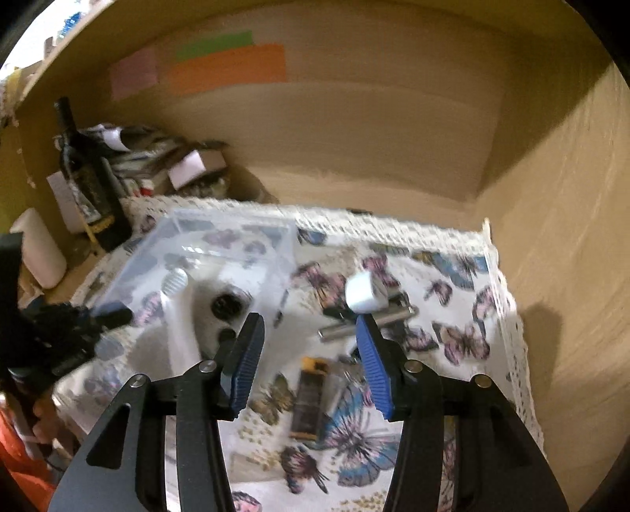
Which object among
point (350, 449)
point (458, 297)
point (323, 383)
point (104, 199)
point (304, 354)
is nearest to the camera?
point (350, 449)

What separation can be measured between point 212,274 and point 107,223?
0.743 feet

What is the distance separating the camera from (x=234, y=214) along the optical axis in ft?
0.90

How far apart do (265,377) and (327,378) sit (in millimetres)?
55

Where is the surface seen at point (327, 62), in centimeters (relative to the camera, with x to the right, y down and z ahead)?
(2.5, -26.7, 24.4)

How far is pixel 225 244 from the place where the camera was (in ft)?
1.04

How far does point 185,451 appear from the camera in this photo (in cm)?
4.1

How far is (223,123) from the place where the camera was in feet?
1.10

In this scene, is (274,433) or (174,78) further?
(174,78)

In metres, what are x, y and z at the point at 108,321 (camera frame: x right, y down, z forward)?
(-0.179, 0.053, 0.157)

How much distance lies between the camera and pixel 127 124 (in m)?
0.34

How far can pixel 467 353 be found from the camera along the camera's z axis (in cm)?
20.5

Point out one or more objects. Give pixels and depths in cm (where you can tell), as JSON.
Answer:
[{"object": "dark bar", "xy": [307, 398], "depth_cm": 18.2}, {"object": "metal tube", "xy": [396, 316], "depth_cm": 23.4}, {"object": "wooden wall", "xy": [570, 275]}, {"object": "white cap", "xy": [364, 295], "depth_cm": 22.2}]

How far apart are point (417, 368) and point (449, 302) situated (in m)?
0.22

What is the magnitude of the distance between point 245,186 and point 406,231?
28.0 cm

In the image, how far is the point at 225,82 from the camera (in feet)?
0.93

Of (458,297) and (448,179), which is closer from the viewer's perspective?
(458,297)

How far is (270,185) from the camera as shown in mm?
403
